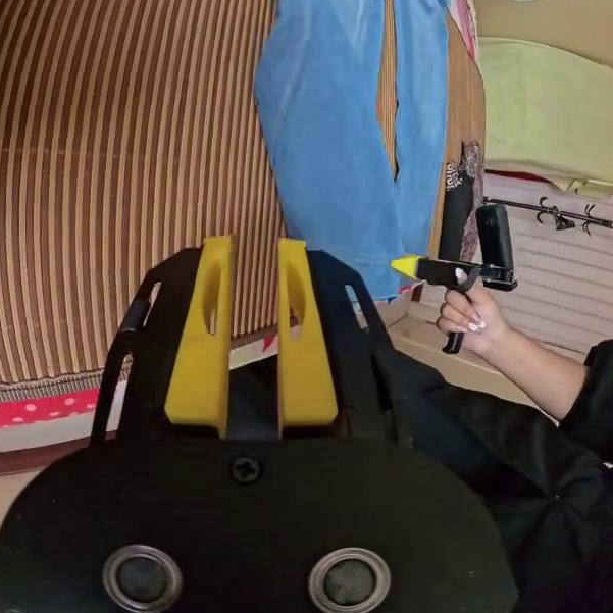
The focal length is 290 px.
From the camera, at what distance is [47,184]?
0.392ft

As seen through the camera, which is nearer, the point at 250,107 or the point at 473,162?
the point at 250,107

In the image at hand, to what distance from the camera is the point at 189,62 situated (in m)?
0.15

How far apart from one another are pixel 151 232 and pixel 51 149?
0.10 meters

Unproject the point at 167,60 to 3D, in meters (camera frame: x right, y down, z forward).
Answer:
(-0.099, -0.179, 0.142)

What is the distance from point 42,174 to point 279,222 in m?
0.23

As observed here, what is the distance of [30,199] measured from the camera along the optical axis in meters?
0.11

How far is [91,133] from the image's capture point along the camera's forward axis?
0.419ft

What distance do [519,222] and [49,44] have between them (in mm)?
2794

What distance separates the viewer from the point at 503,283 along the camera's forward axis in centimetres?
37.0

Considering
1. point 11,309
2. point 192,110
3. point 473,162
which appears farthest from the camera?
point 473,162

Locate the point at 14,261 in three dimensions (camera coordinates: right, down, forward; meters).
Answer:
(-0.184, -0.018, 0.120)

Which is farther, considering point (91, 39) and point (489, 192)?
point (489, 192)

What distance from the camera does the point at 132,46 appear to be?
0.385ft

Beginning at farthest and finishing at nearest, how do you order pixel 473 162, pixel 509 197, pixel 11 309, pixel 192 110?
pixel 509 197, pixel 473 162, pixel 192 110, pixel 11 309

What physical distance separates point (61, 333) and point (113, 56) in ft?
0.67

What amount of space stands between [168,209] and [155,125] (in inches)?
2.59

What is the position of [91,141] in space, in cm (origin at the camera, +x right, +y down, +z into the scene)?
(-14.0, -10.3, 13.0)

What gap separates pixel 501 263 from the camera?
0.37m

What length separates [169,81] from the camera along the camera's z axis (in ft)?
0.49

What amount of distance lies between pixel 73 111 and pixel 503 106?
2.44 metres

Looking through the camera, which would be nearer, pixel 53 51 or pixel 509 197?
pixel 53 51

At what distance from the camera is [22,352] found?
5.55 inches
